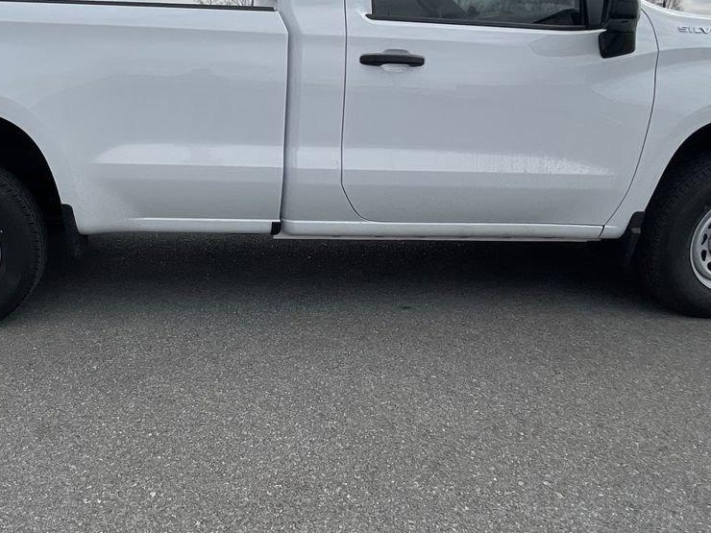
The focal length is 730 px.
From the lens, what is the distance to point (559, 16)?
372 centimetres

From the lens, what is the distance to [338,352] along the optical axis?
138 inches

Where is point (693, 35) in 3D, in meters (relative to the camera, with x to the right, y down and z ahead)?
(1.62, -1.15, 3.86)

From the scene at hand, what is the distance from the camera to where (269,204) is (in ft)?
11.8

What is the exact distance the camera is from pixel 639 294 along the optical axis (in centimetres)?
466

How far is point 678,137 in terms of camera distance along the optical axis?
12.9 ft

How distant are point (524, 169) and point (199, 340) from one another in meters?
1.82

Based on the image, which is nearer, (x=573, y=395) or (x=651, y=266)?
(x=573, y=395)

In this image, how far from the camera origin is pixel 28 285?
3.43m

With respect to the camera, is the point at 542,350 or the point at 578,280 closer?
the point at 542,350

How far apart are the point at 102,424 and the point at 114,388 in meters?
0.31

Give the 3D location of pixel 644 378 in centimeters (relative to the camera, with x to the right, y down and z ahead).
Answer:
(124, 49, 351)

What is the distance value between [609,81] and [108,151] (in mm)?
2452

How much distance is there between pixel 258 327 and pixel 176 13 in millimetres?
1598

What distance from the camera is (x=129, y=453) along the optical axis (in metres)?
2.54

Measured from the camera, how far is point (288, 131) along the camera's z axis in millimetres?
3480

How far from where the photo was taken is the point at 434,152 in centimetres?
367

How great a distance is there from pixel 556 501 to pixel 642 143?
6.85 feet

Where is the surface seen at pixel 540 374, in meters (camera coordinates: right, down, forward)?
(0.79, 0.47, 3.46)

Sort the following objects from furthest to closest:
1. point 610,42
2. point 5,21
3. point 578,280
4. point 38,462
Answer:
1. point 578,280
2. point 610,42
3. point 5,21
4. point 38,462

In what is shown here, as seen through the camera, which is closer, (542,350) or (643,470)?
(643,470)

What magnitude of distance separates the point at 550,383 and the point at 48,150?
2.49 m

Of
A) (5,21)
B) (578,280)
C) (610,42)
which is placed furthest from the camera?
(578,280)
